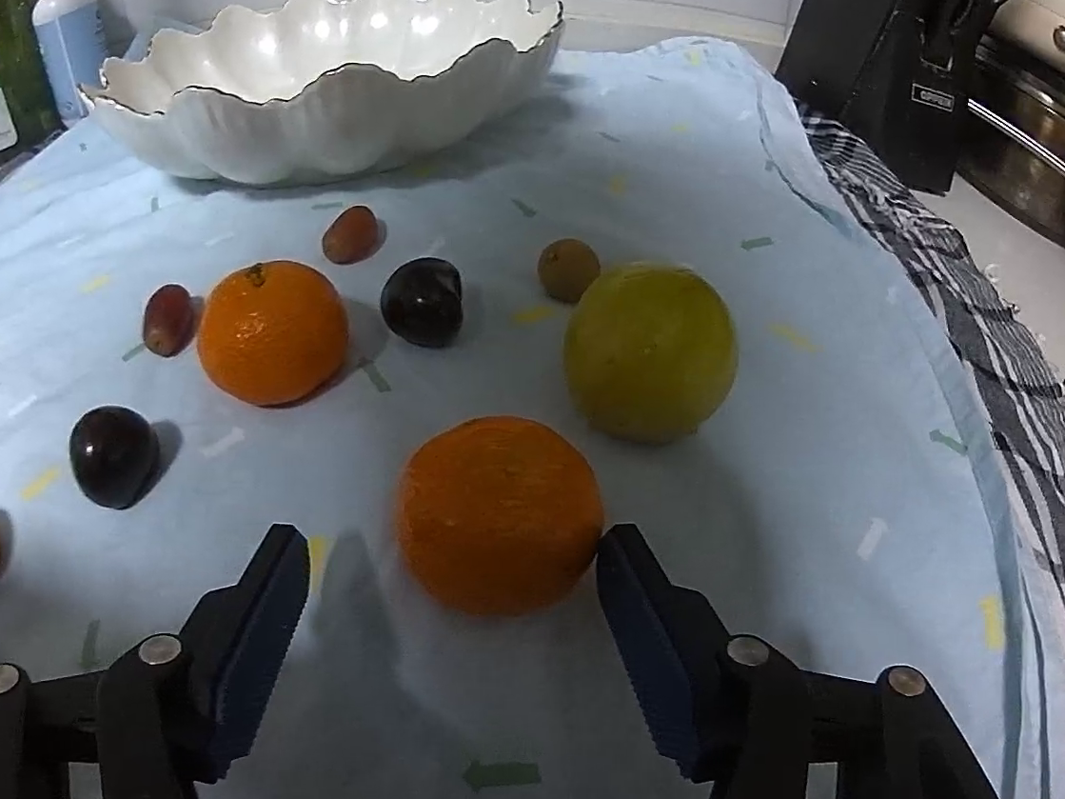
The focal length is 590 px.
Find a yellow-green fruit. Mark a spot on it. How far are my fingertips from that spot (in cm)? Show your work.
Where the fingertips would meet: at (457, 536), depth ≈ 12.9 cm
Yellow-green fruit: at (647, 353), depth ≈ 13.6 cm
Ahead = object depth - fingertip depth = 13.6 - 12.9 = 0.7 cm
Right of the fingertips ≈ 4.6 cm
Down from the fingertips ≈ -4.2 cm
Distance = √(ahead² + right² + down²) = √(0.7² + 4.6² + (-4.2)²) = 6.3 cm
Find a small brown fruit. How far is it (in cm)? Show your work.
Location: (568, 264)
Edge pixels: (546, 293), (585, 244)
Apparent span = √((585 - 546)² + (293 - 244)²) = 63 px
Physical span ≈ 2.2 cm
Distance = focal length × physical span / apparent span = 590 × 2.2 / 63 = 20.6 cm
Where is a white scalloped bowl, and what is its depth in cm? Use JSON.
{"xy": [309, 91], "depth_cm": 19.9}
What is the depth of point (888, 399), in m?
0.159
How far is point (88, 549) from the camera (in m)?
0.135
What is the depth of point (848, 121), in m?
0.312
